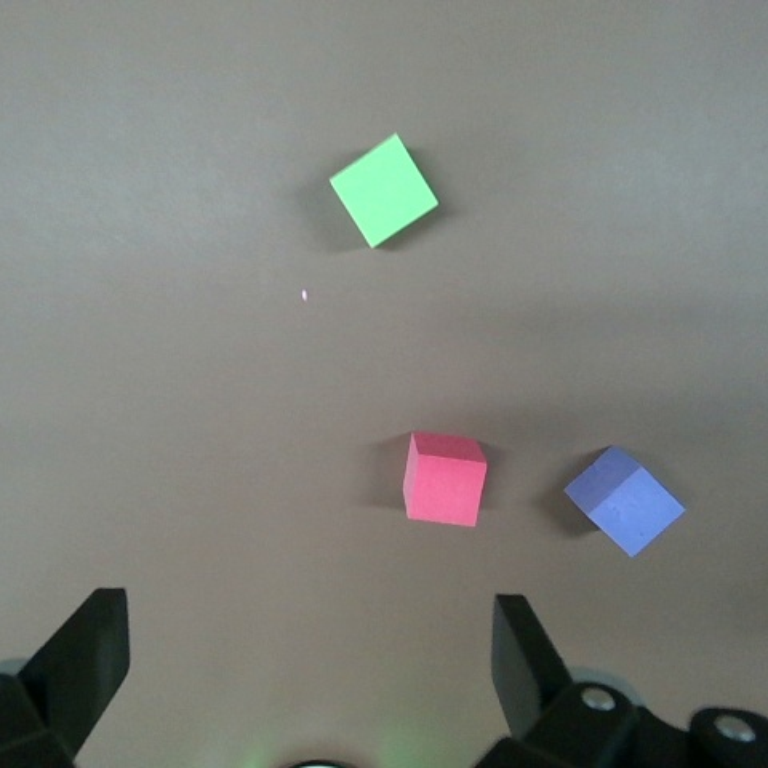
Scanning the photo from right to left, which object comes up first: the pinkish-red block seen at column 447, row 464 or the purple block seen at column 618, row 492?
The purple block.
If this photo is mirrored horizontally, which side of the purple block seen at column 618, row 492 will the skewed green block seen at column 383, row 191 be on, right or left?
Right.
If the picture were mirrored top-to-bottom, would the skewed green block seen at column 383, row 191 then sit nearer the bottom edge than the purple block seen at column 618, row 492?
Yes.
